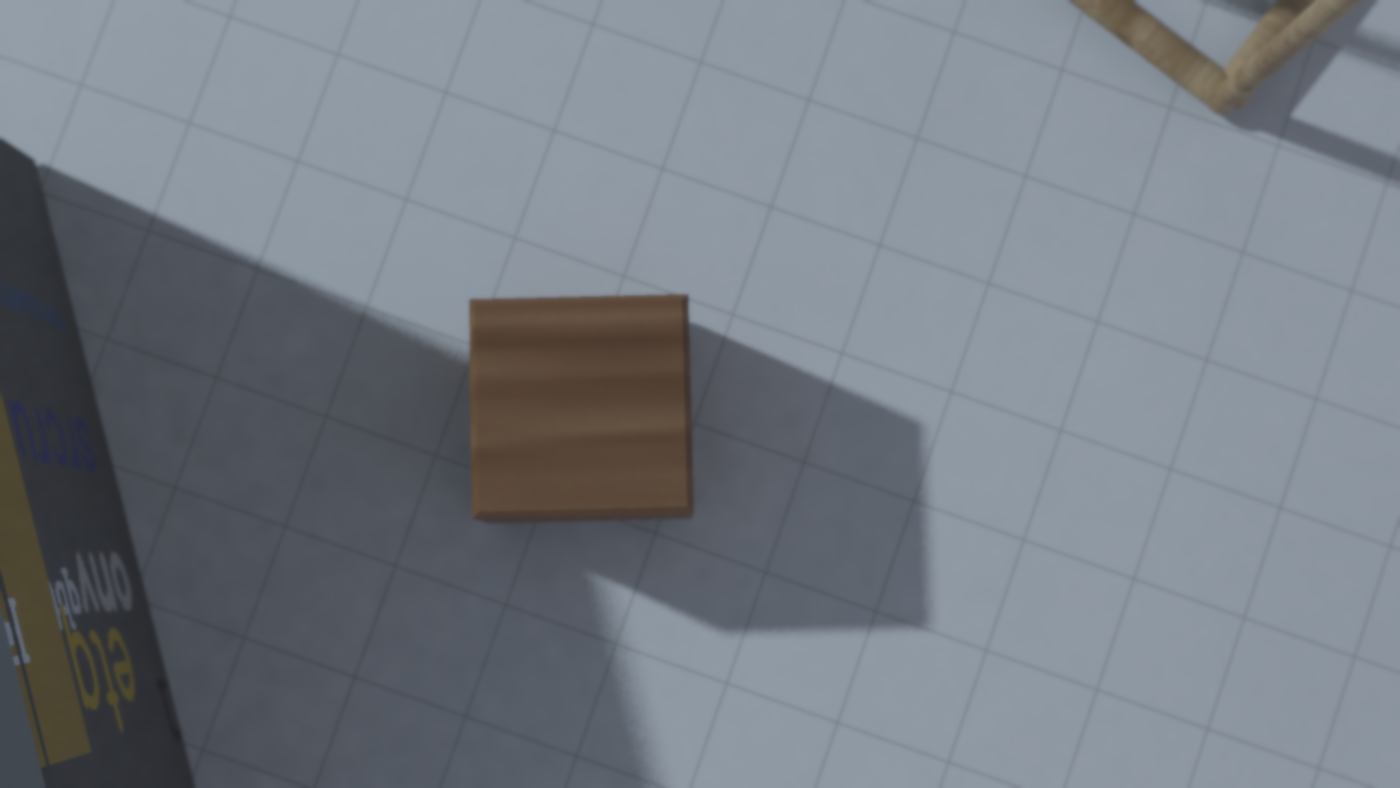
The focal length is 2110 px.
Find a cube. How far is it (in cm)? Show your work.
Position in the image: (581, 408)
Edges: (578, 296), (583, 520)
Size in pixels = sqrt((583 - 578)**2 + (520 - 296)**2) = 224 px
Real size ~ 2.9 cm
Distance from the camera = focal length * real size / size in pixels = 2110 * 2.9 / 224 = 27.3 cm
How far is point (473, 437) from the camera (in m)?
0.27
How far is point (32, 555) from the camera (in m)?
0.25
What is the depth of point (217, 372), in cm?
30.0
